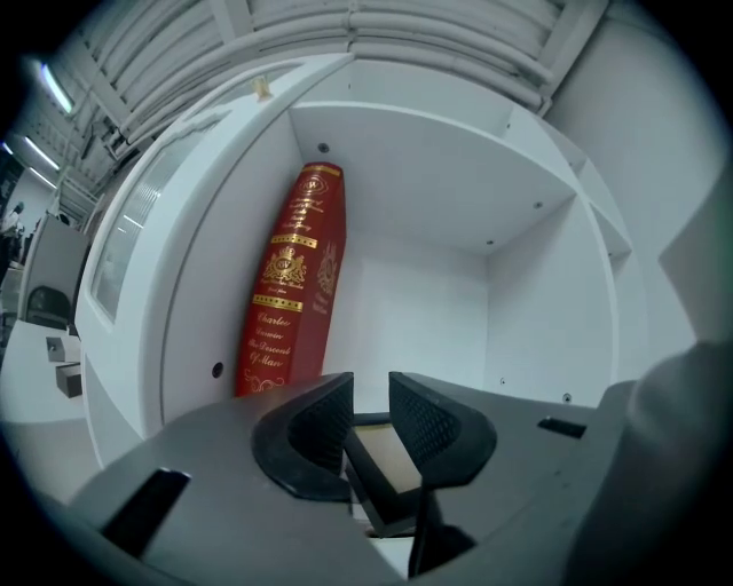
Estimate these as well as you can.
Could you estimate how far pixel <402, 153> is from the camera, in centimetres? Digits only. 17.2
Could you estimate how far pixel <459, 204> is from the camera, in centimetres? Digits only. 23.0
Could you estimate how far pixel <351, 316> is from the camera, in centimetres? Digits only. 31.5
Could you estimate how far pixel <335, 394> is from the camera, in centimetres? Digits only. 7.8
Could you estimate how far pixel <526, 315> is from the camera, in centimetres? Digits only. 22.7
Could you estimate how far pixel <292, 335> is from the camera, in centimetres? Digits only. 13.3
